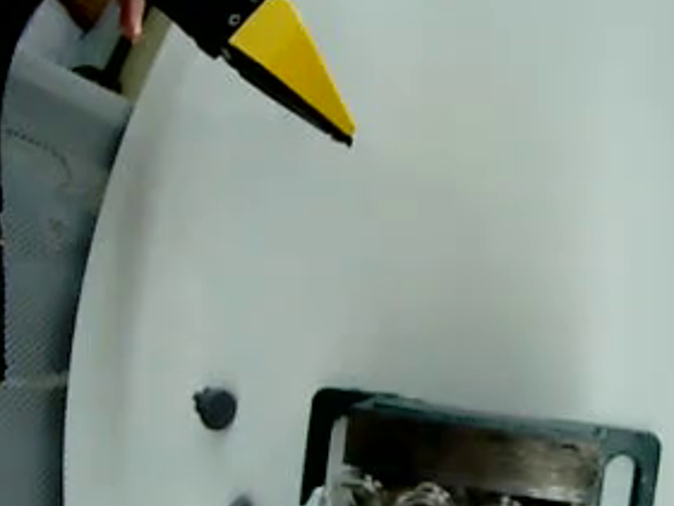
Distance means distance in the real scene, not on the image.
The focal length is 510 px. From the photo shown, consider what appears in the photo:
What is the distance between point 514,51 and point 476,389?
159mm

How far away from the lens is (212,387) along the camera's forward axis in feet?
0.746

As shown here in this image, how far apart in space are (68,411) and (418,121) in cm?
24.9

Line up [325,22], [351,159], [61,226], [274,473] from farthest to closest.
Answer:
[61,226] > [325,22] > [351,159] > [274,473]

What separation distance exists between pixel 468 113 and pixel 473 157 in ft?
0.074

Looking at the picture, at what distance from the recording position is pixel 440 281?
20.3 centimetres

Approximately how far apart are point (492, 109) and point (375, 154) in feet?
0.188

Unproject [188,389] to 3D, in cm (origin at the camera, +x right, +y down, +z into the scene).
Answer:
(-7.4, 6.2, 23.2)

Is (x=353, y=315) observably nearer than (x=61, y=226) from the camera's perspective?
Yes

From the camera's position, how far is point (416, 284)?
20.6cm

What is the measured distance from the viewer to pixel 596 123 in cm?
19.8

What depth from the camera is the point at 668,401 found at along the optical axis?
158 mm

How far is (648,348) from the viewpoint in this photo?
0.166 metres

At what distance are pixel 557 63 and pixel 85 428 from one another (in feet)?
1.019

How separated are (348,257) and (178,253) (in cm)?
9.4

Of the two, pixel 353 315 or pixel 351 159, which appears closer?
pixel 353 315

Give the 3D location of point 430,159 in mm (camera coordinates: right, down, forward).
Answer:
(40, -41, 220)

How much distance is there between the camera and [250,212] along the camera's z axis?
0.802 ft

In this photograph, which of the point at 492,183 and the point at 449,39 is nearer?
the point at 492,183

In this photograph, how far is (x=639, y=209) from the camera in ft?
0.597

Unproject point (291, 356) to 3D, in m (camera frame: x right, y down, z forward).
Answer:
(-0.021, 0.044, 0.217)

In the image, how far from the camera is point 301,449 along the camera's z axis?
20.5 cm

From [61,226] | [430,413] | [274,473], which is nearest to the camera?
[430,413]
